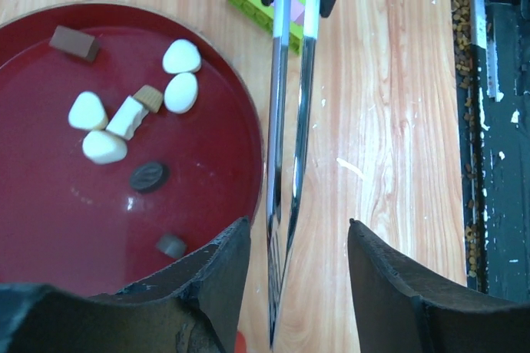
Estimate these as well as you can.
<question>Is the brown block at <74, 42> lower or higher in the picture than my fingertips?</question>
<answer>higher</answer>
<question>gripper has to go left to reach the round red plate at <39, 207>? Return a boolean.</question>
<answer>true</answer>
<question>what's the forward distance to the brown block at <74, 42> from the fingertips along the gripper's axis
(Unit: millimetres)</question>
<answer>about 214 millimetres</answer>
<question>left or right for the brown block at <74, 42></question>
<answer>left</answer>
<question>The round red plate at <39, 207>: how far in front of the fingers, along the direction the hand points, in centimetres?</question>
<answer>about 9.3 centimetres</answer>
